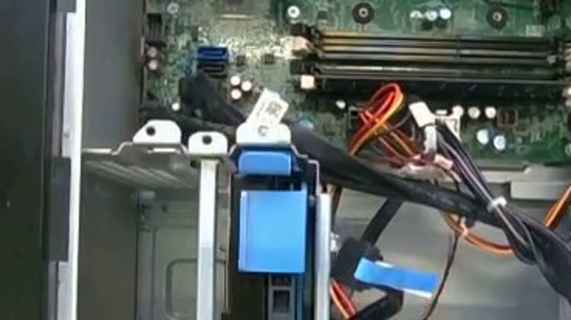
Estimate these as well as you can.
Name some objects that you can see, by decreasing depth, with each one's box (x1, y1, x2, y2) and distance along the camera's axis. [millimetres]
- black cable bundle: [142, 76, 478, 220]; 287 mm
- blue plastic latch: [238, 189, 308, 274]; 198 mm
- blue plastic latch: [238, 150, 292, 176]; 194 mm
- blue plastic latch: [354, 258, 439, 297]; 179 mm

